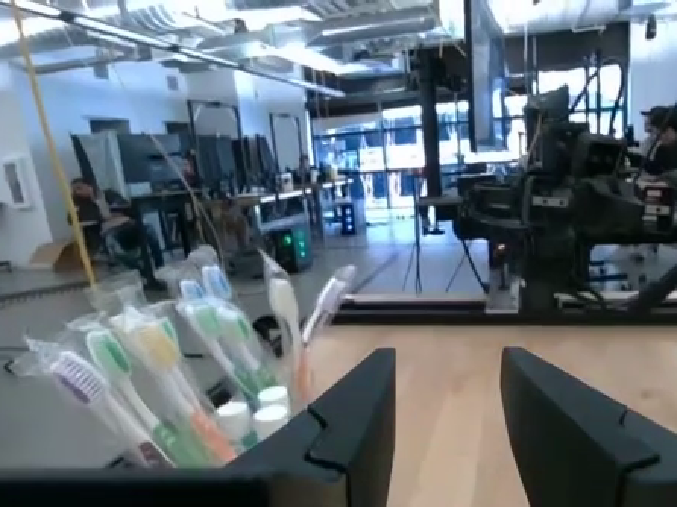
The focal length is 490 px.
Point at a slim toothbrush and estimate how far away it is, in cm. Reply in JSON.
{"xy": [151, 336], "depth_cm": 28.7}
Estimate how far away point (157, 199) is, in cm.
442.3
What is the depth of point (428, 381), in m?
0.587
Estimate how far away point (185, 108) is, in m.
5.122
